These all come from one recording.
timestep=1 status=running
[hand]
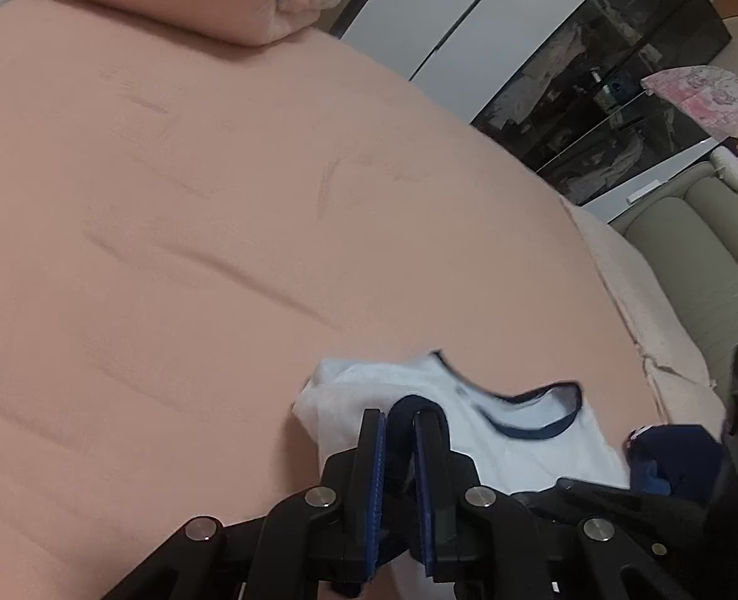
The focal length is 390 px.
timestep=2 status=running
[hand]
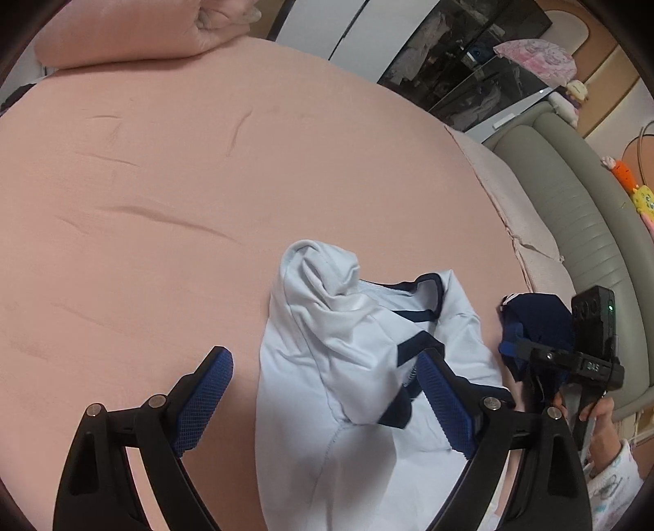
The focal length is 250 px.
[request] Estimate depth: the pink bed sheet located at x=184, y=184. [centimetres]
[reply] 23.2
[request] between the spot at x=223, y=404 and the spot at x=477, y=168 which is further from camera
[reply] spot at x=477, y=168
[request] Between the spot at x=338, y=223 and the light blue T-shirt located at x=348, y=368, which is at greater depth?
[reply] spot at x=338, y=223
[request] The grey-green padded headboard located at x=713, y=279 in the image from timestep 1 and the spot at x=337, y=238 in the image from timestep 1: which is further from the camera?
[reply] grey-green padded headboard located at x=713, y=279 in the image from timestep 1
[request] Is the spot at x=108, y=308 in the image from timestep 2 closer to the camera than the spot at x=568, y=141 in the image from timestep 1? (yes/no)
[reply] Yes.
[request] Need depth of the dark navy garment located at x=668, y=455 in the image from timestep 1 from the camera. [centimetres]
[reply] 35.7
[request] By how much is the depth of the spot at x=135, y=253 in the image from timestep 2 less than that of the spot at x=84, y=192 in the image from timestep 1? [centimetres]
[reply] 4.5
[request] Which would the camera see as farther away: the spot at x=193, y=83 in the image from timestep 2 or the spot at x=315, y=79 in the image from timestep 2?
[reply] spot at x=315, y=79 in the image from timestep 2
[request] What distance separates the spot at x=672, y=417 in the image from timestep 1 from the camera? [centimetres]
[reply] 57.2
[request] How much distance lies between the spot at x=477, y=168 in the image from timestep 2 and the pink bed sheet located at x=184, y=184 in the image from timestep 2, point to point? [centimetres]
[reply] 98.8
